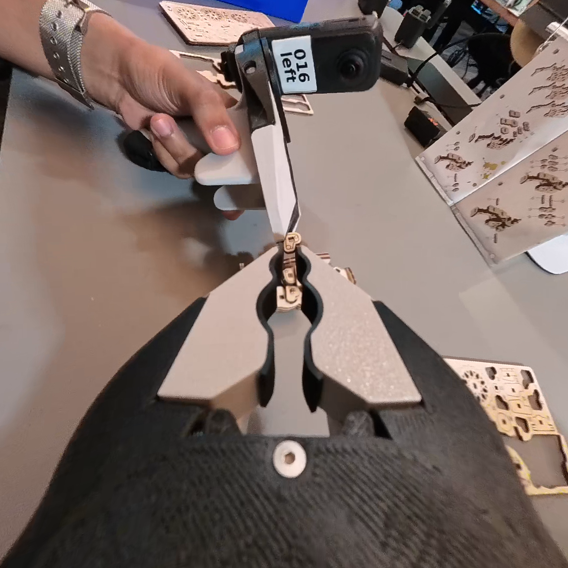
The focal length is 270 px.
Say the depth of the punched-out sheet at [514, 417]. -> By my estimate, the punched-out sheet at [514, 417] is 220mm from the camera.
What depth does the camera see the point at [35, 219] at? -> The camera is separated from the point at [35, 219] by 189mm.
Report the depth value at the grey table at [72, 262]. -> From the viewpoint of this photo, the grey table at [72, 262] is 184mm away.
how far away is the point at [54, 179] from the camera in this shot -> The distance from the camera to the point at [54, 179] is 206mm.
How far would I have to move to get from the punched-out sheet at [514, 417] to the grey table at [72, 262] in a straight line? -> The 3D distance between the punched-out sheet at [514, 417] and the grey table at [72, 262] comes to 350mm.
Camera distance of the point at [346, 560]? -> The point at [346, 560] is at a depth of 41mm.
